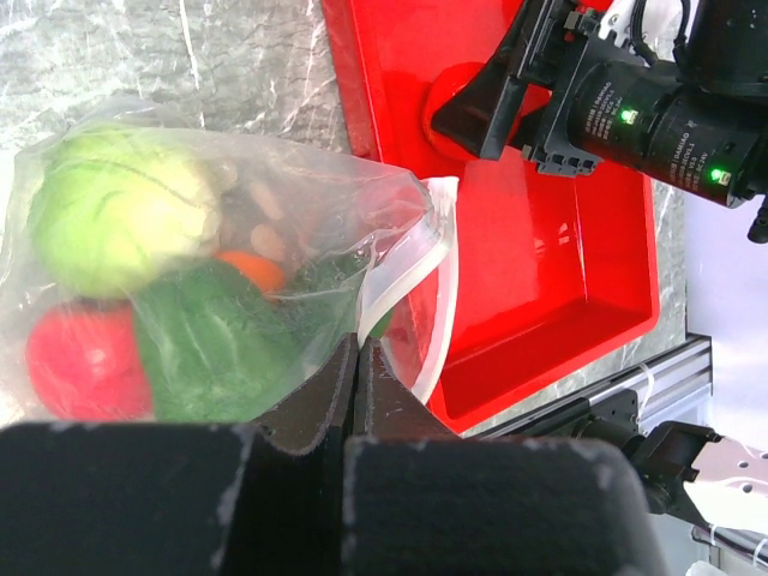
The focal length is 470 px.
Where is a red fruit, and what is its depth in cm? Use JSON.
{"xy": [75, 360], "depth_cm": 24.9}
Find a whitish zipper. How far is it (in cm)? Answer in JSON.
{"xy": [407, 268], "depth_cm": 15.8}
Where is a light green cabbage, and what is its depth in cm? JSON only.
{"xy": [114, 209], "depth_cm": 25.0}
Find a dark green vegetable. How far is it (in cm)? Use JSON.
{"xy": [210, 343], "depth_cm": 24.7}
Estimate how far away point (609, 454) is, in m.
0.033
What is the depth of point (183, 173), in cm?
27.2
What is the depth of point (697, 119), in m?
0.242
